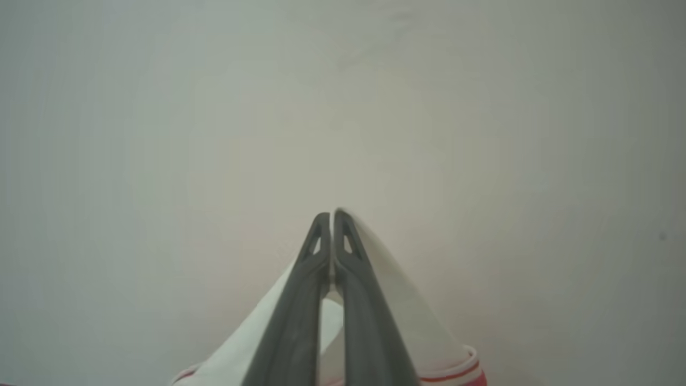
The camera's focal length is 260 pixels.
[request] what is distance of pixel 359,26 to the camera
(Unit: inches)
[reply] 10.9 in from the camera.
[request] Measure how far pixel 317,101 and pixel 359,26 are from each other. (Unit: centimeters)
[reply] Just about 8.9 cm.
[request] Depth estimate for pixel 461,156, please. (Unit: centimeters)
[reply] Its depth is about 28.0 cm.
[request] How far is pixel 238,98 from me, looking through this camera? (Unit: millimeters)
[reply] Maybe 297 mm.
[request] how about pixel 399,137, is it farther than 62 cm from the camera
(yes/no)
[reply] No
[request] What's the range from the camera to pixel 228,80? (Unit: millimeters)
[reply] I'd say 295 mm.
